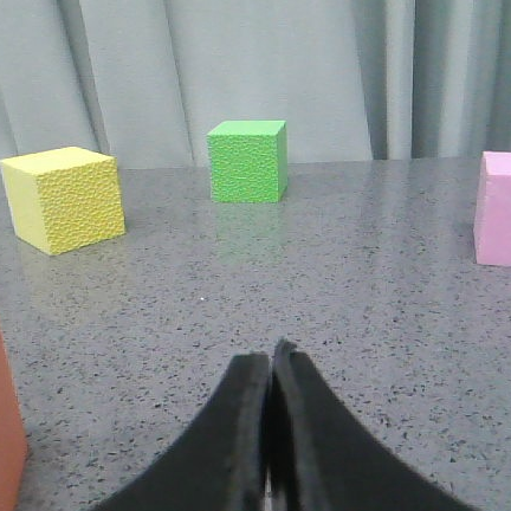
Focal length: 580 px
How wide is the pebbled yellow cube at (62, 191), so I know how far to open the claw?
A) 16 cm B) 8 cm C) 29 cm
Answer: B
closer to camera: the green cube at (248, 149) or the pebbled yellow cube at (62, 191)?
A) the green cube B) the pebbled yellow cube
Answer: B
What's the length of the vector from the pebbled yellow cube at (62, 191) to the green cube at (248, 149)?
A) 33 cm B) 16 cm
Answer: B
